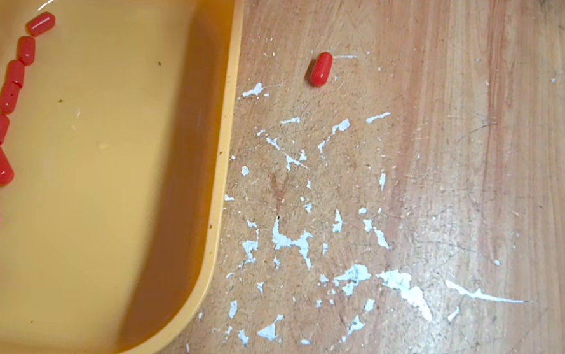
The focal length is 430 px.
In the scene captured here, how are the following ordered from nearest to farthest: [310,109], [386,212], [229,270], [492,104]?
[229,270] → [386,212] → [310,109] → [492,104]

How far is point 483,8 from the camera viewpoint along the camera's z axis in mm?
353

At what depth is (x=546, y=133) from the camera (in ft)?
1.028

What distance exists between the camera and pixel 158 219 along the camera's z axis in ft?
0.829

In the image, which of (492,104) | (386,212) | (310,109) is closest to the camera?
(386,212)

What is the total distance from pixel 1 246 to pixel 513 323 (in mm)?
301

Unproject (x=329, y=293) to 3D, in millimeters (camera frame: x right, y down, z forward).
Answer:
(27, 64, 249)

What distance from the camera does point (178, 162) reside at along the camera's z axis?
268mm

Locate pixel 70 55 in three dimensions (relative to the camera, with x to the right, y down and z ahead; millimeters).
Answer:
(-144, -76, 288)

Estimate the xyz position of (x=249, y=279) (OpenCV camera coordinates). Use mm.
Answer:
(-19, 56, 246)

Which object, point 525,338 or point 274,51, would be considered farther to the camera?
point 274,51

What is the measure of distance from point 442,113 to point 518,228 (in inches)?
3.47

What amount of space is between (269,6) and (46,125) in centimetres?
17.6

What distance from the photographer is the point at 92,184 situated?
256 millimetres

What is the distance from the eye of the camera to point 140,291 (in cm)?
23.6

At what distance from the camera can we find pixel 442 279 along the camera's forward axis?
261 millimetres

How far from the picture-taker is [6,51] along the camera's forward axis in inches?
11.05

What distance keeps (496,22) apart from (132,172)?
0.298 meters

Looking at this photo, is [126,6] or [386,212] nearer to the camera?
[386,212]

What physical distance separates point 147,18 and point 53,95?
8.4 centimetres

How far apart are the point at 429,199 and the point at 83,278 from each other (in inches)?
8.51

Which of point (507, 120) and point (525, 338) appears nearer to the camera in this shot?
point (525, 338)

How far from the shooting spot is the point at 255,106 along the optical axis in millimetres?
292
